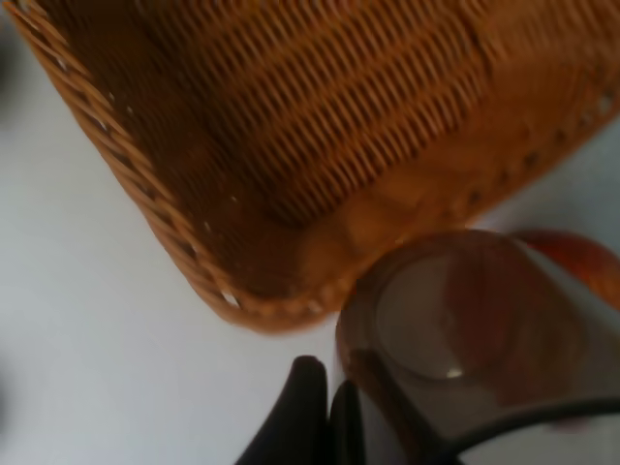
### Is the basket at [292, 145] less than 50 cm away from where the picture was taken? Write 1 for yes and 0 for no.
1

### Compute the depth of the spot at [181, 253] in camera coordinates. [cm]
20.8

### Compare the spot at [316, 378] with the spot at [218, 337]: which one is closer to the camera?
spot at [316, 378]

